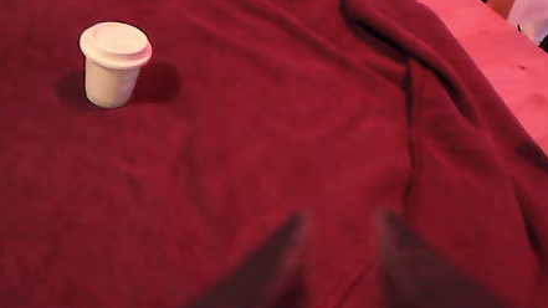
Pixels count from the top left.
Operator: Is the cup @ column 114, row 47's width under 70 mm?
Robot: Yes.
Operator: Give the depth of the cup @ column 114, row 47 relative to the camera.
Robot: The camera is separated from the cup @ column 114, row 47 by 297 mm.
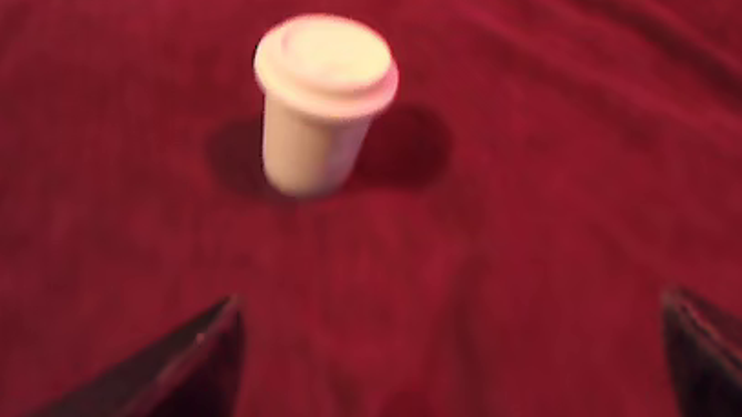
Operator: Give the depth of the cup @ column 325, row 70 relative to the camera.
Robot: The camera is separated from the cup @ column 325, row 70 by 197 mm.
